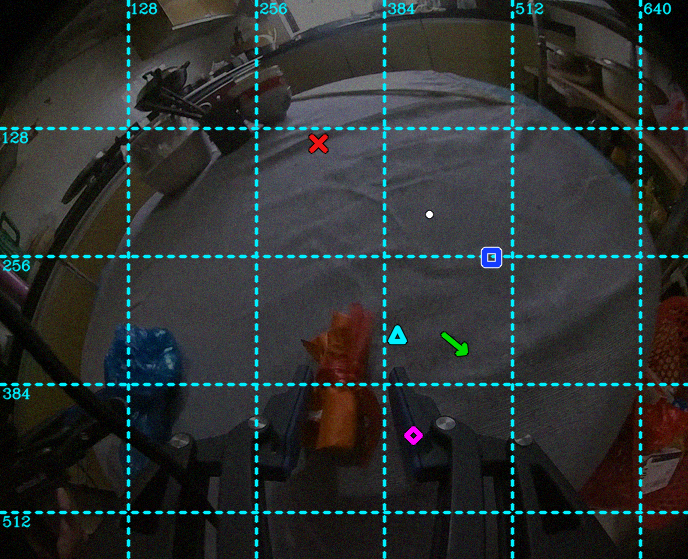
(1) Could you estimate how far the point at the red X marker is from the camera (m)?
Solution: 0.299 m
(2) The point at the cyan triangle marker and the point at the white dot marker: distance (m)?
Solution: 0.096 m
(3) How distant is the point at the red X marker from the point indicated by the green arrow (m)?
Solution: 0.306 m
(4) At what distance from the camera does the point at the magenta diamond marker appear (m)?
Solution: 0.076 m
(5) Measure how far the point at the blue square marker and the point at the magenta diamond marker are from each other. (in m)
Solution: 0.123 m
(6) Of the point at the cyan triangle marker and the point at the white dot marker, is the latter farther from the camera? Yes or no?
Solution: yes
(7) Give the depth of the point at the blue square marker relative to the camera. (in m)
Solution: 0.148 m
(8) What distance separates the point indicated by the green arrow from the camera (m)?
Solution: 0.128 m
